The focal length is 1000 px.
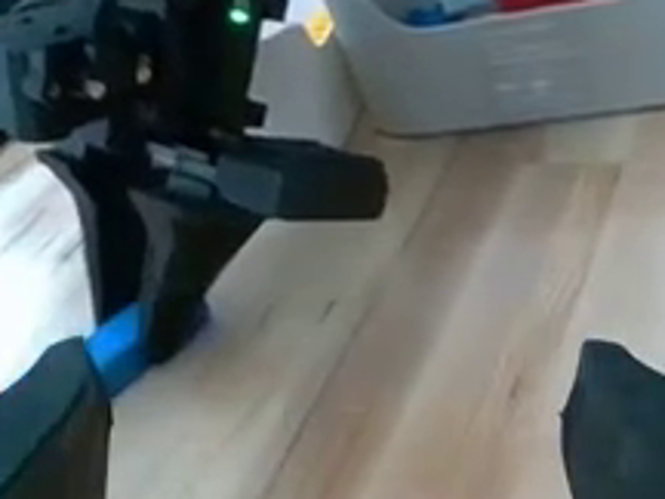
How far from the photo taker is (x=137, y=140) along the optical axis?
350 mm

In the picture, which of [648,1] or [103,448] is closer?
[103,448]

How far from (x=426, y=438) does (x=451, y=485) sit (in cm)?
2.1

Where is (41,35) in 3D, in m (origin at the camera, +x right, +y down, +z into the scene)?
(-0.094, -0.069, 0.311)

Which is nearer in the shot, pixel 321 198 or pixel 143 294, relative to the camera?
pixel 321 198

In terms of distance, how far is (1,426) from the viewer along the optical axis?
0.267 ft

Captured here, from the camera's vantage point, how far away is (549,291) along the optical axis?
366 mm

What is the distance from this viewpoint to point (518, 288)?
37.3 centimetres

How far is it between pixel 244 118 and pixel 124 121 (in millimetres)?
46

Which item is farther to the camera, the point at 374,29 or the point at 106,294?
the point at 374,29

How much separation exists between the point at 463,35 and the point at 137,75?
0.568ft

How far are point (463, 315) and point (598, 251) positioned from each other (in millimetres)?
57

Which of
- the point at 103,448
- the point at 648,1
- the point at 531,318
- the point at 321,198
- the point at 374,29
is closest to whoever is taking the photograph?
the point at 103,448

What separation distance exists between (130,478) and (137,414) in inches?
1.32

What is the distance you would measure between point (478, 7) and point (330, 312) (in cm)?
24.6

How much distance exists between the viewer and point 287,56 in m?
0.44

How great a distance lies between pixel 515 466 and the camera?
0.988ft

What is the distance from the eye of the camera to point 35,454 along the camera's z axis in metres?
0.08

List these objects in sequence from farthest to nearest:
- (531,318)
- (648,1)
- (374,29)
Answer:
(374,29)
(648,1)
(531,318)

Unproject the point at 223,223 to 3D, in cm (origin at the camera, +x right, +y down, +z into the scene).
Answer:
(-4.0, -0.9, 35.7)

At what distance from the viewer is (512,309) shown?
36.3cm

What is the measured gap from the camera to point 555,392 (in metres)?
0.32

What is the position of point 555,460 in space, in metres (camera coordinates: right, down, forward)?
(0.064, 0.061, 0.299)
